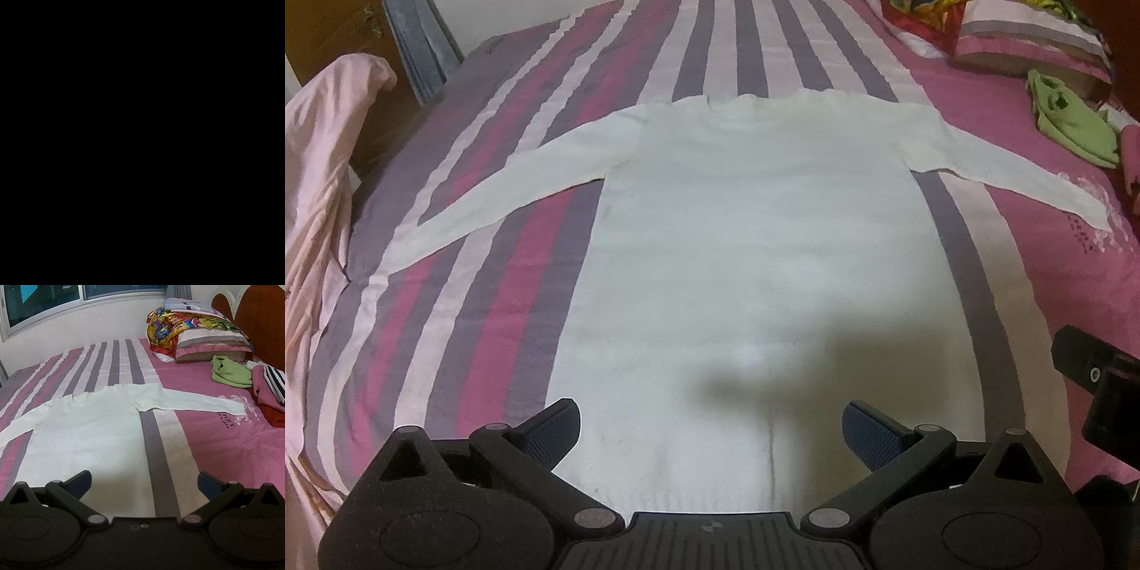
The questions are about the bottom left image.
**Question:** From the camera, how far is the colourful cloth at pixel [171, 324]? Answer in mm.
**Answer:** around 699 millimetres

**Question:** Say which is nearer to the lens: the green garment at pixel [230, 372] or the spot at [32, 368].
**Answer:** the green garment at pixel [230, 372]

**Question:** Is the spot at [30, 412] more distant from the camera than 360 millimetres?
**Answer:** yes

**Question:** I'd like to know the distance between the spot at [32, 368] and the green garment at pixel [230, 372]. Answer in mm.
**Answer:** around 1487 millimetres

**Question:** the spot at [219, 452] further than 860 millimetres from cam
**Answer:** no

